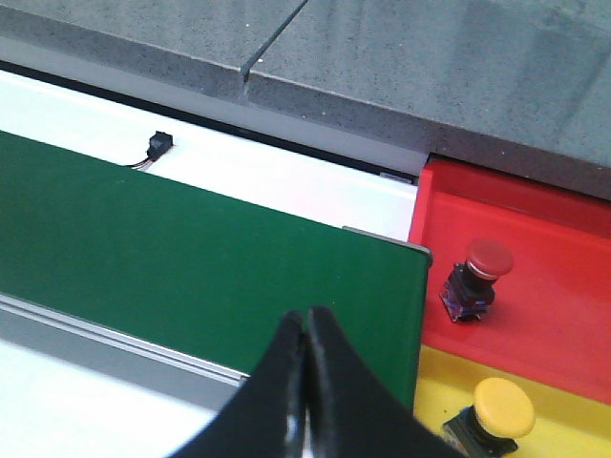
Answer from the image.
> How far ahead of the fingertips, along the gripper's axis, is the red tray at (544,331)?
I'd say 272 mm.
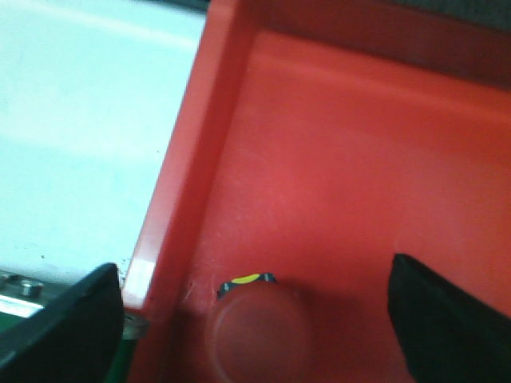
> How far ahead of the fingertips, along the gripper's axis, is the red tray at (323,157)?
I'd say 119 mm.
